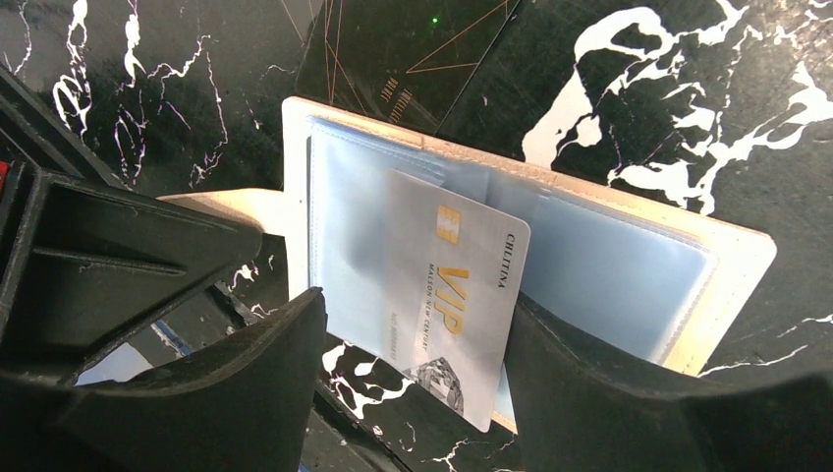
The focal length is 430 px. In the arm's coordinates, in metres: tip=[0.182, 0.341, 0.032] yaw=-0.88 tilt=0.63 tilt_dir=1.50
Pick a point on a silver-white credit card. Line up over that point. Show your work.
Silver-white credit card: at (447, 295)
Going straight down, the gripper lands at: (418, 287)
Gap right in the image ~ 0.012 m
Gap up in the image ~ 0.000 m
Image right, in the arm's axes = (cos(yaw), sin(yaw)) = (cos(-0.88), sin(-0.88)) = (0.637, -0.771)
Image up, in the arm's axes = (-sin(yaw), cos(yaw)) = (0.771, 0.637)
Move = gap right * image right + gap up * image up = 0.012 * (0.637, -0.771) + 0.000 * (0.771, 0.637) = (0.008, -0.009) m
Goal = tip + move = (0.182, 0.341) + (0.008, -0.009) = (0.190, 0.332) m
Length of the move = sqrt(0.008**2 + (-0.009)**2) = 0.012 m
Lined up before the move (within 0.02 m)? 0.012 < 0.02, so yes
